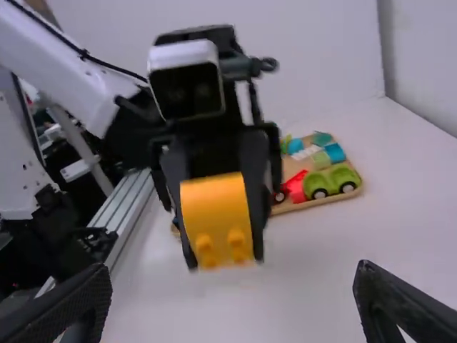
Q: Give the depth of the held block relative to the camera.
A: 13.7cm
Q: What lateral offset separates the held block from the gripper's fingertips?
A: left 0.7cm
